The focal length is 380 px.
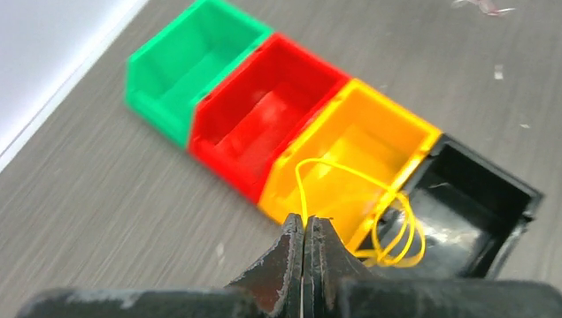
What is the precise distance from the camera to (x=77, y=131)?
0.564m

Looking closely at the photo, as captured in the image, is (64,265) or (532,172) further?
(64,265)

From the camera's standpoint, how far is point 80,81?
60.4cm

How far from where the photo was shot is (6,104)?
0.560 metres

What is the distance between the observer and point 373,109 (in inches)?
17.53

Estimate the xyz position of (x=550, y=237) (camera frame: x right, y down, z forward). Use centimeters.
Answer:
(31.5, 9.1, 41.3)

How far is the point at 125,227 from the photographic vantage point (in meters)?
0.490

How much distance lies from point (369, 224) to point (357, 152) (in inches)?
5.60

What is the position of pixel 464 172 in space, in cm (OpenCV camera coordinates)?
(20.7, 1.5, 41.3)

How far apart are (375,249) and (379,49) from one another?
0.309 metres

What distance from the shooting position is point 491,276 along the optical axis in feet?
1.109

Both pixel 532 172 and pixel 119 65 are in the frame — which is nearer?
pixel 532 172

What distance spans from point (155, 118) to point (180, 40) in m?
0.116

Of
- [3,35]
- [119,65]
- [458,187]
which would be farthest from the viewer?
[119,65]

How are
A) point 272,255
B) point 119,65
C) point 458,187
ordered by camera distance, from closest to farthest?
point 272,255 → point 458,187 → point 119,65

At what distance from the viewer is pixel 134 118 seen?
56.1 cm

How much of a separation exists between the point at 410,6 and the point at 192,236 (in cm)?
46.9

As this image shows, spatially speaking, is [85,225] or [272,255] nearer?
[272,255]

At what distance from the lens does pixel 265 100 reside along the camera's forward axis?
0.541 meters

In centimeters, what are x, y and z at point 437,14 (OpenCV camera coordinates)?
(24.2, -22.4, 57.8)

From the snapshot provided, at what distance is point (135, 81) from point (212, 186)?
17.1 cm

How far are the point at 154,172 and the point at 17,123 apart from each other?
22.9 cm

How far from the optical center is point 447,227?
430 mm
